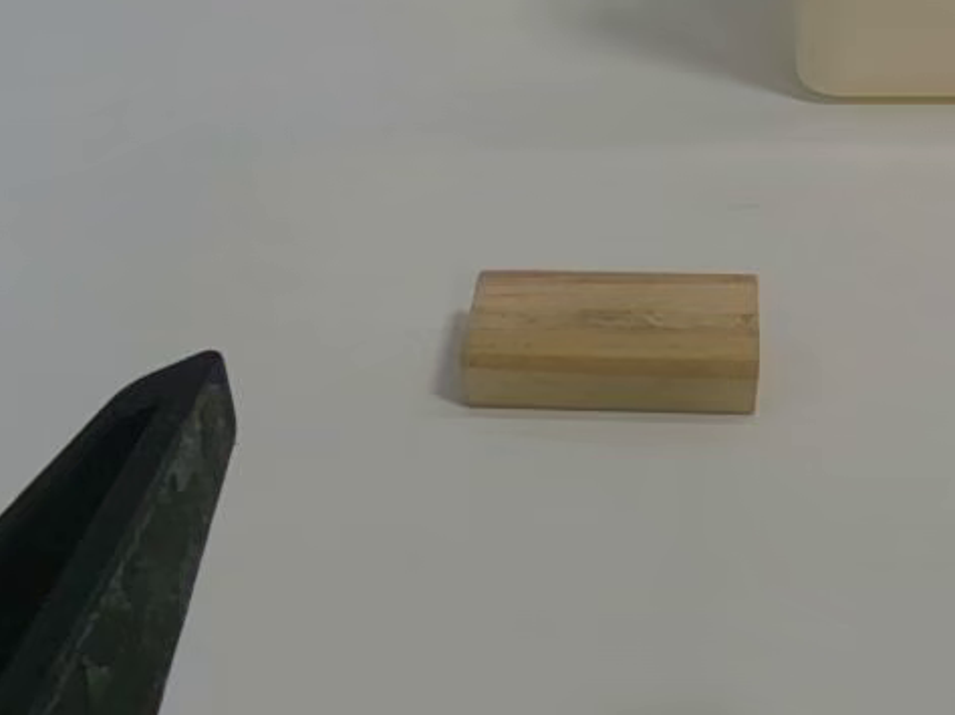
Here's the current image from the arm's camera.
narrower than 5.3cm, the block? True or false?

true

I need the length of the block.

6.2cm

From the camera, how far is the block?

27.4cm

